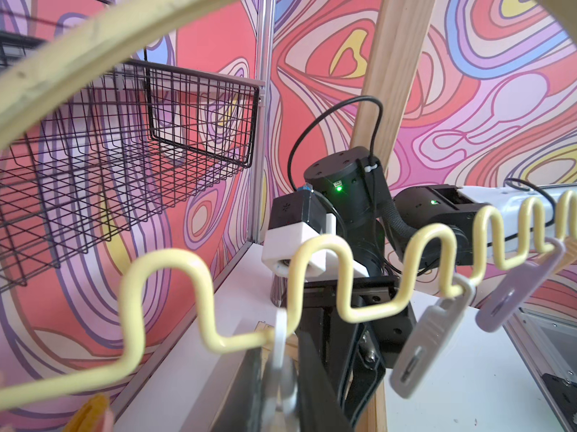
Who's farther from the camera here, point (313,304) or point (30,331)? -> point (30,331)
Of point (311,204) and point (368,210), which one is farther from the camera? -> point (368,210)
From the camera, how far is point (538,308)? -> roughly 68.4 cm
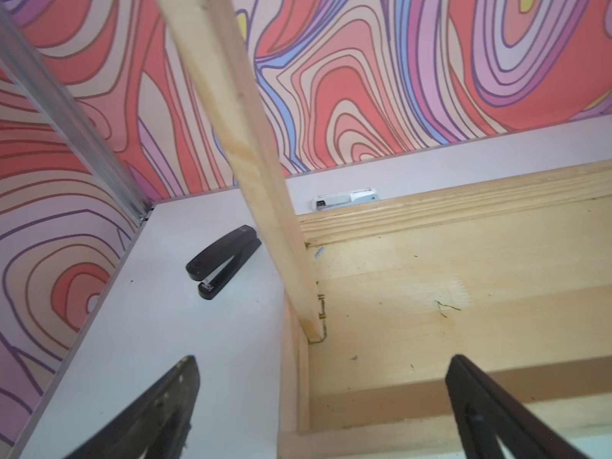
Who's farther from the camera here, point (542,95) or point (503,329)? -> point (542,95)
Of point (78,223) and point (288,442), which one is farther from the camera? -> point (78,223)
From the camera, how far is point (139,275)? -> roughly 40.7 cm
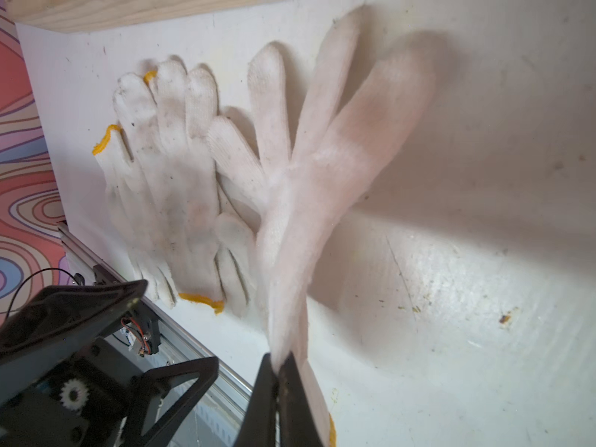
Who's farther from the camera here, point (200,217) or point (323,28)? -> point (200,217)
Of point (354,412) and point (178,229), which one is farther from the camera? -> point (178,229)
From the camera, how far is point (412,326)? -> roughly 15.1 cm
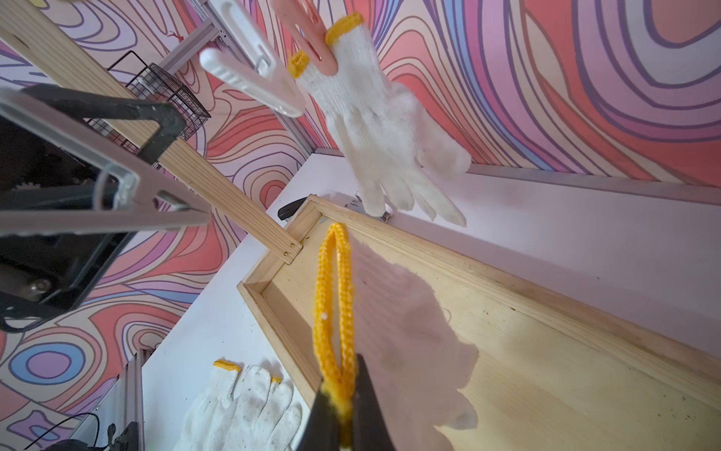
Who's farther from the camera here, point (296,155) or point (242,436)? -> point (296,155)
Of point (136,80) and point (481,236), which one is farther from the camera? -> point (136,80)
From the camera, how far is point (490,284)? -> roughly 27.5 cm
